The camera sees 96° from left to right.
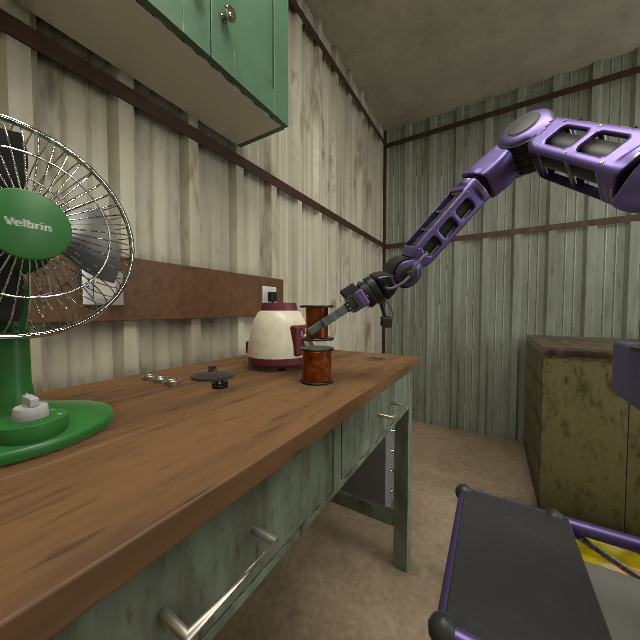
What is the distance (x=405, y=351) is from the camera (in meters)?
2.394

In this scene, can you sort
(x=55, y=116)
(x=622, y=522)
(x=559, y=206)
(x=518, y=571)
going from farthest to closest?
(x=559, y=206) → (x=622, y=522) → (x=55, y=116) → (x=518, y=571)

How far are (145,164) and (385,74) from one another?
181.4 centimetres

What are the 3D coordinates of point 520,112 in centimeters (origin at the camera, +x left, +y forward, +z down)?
(-136.6, 194.4, -141.3)

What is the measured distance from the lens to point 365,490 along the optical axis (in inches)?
52.24

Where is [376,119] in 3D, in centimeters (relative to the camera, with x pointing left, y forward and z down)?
(-45.2, 228.2, -160.3)

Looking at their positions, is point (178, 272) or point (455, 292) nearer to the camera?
point (178, 272)

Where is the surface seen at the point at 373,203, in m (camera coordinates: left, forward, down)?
(-0.424, 2.263, -0.924)

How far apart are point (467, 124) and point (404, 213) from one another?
0.741m

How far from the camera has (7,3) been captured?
54.3 cm

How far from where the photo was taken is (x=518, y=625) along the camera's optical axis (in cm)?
33.9

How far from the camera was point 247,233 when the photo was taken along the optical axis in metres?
1.114

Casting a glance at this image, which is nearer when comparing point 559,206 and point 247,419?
point 247,419

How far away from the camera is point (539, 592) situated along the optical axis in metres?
0.379

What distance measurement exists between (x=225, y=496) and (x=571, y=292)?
236.1cm

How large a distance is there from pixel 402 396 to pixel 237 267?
2.379 ft

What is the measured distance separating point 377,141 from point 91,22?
6.941ft

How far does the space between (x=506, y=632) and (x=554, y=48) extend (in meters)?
2.621

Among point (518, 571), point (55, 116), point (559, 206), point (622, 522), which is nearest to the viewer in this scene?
point (518, 571)

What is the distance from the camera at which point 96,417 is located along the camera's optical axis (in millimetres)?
398

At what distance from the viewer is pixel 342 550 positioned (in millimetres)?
1101

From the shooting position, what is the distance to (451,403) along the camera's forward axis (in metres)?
2.222

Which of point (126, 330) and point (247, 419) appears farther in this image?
point (126, 330)
